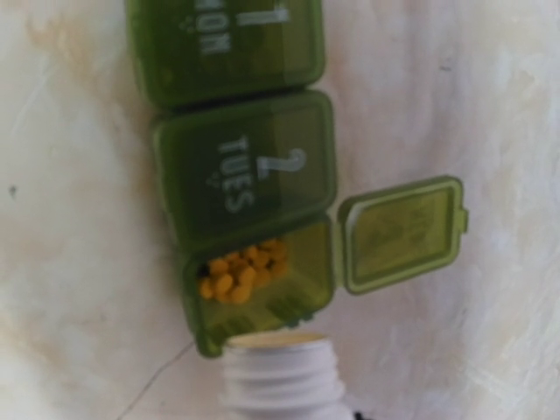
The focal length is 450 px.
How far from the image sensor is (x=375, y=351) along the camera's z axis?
16.7 cm

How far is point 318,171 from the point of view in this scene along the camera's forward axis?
0.330 ft

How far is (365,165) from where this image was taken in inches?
5.49

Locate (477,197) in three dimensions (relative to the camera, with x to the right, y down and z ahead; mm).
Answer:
(83, -5, 175)

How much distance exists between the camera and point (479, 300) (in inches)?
7.78

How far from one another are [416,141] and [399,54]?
3.1cm

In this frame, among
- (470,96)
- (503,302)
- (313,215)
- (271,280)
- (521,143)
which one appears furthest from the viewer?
(503,302)

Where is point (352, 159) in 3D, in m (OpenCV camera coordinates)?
(0.024, -0.016, 0.136)

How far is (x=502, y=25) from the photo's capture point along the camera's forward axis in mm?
158

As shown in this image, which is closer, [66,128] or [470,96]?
[66,128]

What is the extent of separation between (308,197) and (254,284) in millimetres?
35

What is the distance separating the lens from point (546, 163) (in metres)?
0.199

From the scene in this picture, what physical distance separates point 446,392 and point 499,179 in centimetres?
10.8

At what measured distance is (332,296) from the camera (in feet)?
0.391

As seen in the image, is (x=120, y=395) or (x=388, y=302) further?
(x=388, y=302)

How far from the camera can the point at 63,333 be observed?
10.5 cm

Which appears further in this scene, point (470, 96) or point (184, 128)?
point (470, 96)

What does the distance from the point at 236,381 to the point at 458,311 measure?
5.57 inches

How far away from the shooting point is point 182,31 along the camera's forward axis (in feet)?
0.251

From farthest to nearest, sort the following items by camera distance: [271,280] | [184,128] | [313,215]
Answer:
[271,280] → [313,215] → [184,128]

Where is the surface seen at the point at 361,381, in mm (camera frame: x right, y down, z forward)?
(34, 67, 168)

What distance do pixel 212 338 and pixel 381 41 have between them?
0.323 feet

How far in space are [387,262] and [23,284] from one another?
9.6cm
